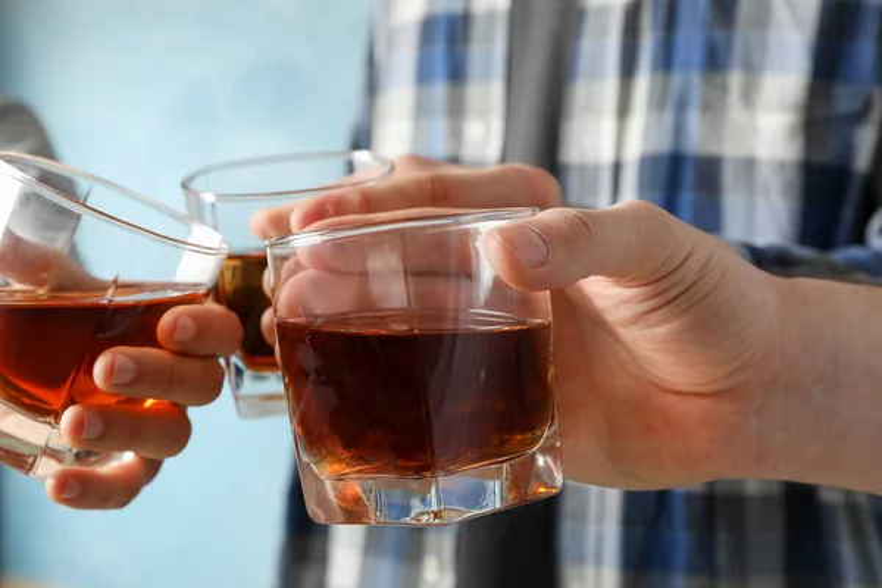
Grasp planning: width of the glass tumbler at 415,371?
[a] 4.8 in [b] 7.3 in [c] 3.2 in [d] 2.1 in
c
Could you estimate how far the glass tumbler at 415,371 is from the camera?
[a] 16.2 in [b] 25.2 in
a
